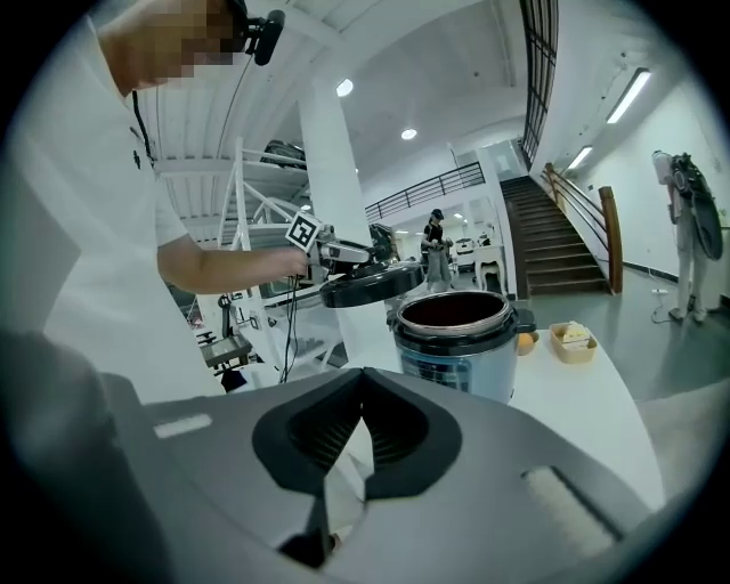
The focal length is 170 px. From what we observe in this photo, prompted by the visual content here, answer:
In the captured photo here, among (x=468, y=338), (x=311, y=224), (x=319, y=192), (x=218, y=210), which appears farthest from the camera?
(x=218, y=210)

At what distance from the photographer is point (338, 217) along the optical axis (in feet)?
3.270

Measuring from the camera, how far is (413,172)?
604.4cm

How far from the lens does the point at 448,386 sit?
223 mm

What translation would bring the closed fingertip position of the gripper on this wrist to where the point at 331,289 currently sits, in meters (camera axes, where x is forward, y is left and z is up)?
(0.228, 0.061, 0.048)

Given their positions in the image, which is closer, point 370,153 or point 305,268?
point 305,268

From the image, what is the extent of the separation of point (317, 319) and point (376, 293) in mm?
930

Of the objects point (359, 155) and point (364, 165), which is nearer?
point (359, 155)

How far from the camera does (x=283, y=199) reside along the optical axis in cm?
143.1

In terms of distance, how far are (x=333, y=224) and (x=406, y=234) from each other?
20.674ft

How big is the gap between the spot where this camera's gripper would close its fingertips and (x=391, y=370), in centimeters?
46.3

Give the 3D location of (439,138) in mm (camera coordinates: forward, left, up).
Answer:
(4802, -2636, 5311)

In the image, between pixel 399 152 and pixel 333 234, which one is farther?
pixel 399 152

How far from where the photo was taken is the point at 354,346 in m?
1.093

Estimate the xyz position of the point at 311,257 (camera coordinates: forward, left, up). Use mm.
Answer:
(359, 116, 63)

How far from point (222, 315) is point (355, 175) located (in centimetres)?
228.1

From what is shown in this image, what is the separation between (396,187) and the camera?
6710mm

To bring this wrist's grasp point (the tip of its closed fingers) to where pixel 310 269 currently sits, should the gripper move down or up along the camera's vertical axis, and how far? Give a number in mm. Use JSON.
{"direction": "up", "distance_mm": 91}

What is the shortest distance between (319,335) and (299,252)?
0.897m

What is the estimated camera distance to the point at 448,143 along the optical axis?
487.8cm

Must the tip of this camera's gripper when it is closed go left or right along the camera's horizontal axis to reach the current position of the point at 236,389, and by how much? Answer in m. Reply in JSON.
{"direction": "left", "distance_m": 0.560}

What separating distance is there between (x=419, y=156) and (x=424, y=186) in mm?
1276

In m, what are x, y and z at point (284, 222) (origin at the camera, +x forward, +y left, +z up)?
(1.086, 0.561, 0.436)

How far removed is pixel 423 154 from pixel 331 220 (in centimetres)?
692.7

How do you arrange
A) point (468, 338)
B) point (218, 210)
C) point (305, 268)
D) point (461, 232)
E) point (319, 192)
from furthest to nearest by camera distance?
1. point (461, 232)
2. point (218, 210)
3. point (319, 192)
4. point (305, 268)
5. point (468, 338)

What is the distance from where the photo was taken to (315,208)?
103.5 cm

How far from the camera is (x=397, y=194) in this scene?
21.077ft
